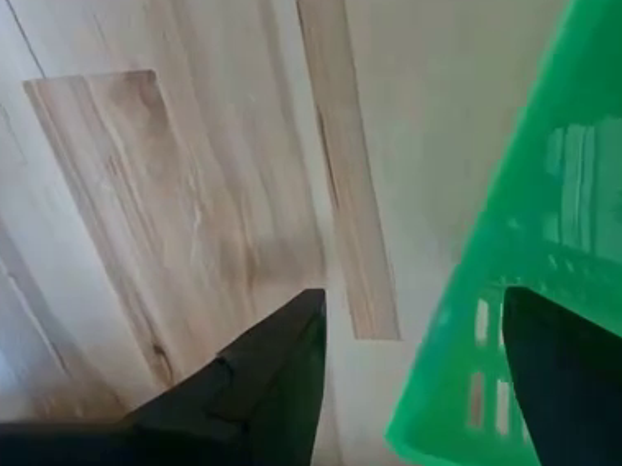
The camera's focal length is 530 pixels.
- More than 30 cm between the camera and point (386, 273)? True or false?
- False
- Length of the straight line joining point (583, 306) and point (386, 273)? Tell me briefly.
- The estimated distance from point (386, 273) to point (583, 306) is 6.2 cm.
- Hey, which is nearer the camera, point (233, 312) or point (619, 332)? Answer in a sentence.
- Of point (233, 312) and point (619, 332), the lower depth value goes to point (619, 332).
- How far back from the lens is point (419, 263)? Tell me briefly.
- The photo places point (419, 263) at a depth of 16.6 cm.
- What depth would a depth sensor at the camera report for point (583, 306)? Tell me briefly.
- The distance from the camera to point (583, 306) is 15.6 cm.
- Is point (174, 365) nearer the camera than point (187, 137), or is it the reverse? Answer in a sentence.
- The nearer to the camera, of point (174, 365) and point (187, 137), is point (187, 137).
